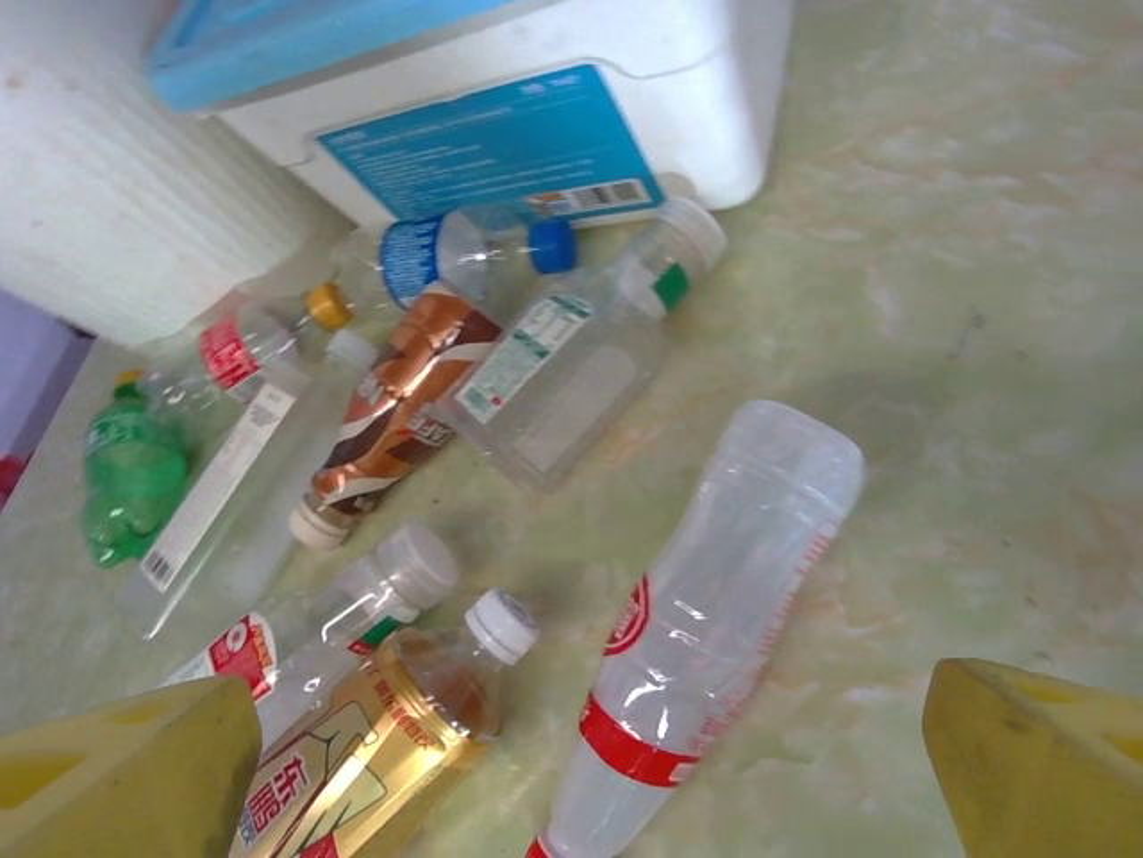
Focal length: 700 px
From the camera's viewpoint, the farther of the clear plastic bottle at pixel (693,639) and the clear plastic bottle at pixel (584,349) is the clear plastic bottle at pixel (584,349).
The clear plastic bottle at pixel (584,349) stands 6 cm high.
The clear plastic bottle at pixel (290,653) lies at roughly 32 cm from the camera.
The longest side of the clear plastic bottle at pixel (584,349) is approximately 16 cm.
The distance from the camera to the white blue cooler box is 36 cm.
